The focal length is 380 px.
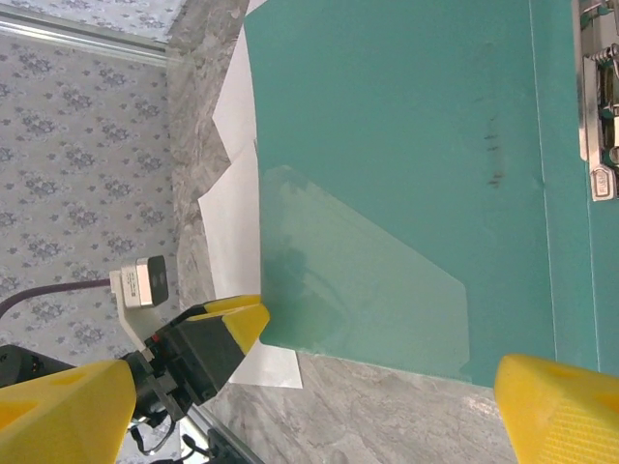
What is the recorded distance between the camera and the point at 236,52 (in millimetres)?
500

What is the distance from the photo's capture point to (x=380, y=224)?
266mm

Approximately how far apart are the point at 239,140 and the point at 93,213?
1.382 feet

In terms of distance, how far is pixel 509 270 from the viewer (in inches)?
8.38

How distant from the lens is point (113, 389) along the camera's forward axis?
86mm

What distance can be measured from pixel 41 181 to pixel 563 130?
0.811m

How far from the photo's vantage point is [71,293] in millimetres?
718

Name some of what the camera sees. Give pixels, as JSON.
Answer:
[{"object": "folder", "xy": [387, 126]}]

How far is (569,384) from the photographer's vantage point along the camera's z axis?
0.239 feet

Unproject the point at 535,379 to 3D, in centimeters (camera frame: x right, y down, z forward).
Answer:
(4.7, 3.1, 7.8)

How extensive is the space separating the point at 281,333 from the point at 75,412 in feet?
0.831

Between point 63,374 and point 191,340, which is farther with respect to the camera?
point 191,340

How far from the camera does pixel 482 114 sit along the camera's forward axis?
20.6 centimetres

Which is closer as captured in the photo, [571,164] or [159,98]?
[571,164]

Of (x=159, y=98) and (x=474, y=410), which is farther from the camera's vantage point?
(x=159, y=98)

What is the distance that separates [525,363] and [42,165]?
2.755 ft

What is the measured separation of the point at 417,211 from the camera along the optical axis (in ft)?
0.812

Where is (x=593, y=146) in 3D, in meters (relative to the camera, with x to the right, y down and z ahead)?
(0.133, -0.041, 0.176)
